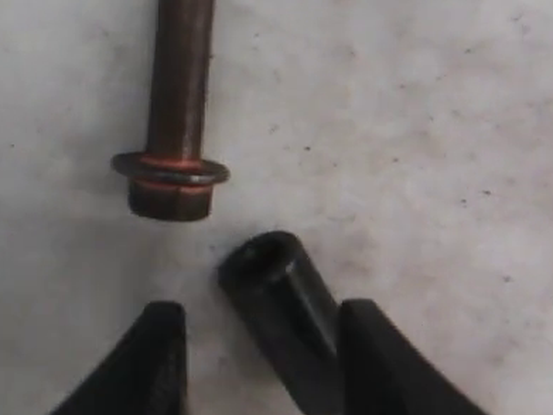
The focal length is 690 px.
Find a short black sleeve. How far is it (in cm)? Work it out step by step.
Position in the image: (284, 317)
Endpoints: (261, 348), (335, 301)
Apparent span = sqrt((335 - 261)^2 + (348 - 301)^2) = 88 px
True span: about 1.7 cm
Depth = focal length * true span / apparent span = 690 * 1.7 / 88 = 13.3 cm
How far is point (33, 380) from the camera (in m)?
0.127
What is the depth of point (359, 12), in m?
0.130
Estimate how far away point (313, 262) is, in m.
0.139
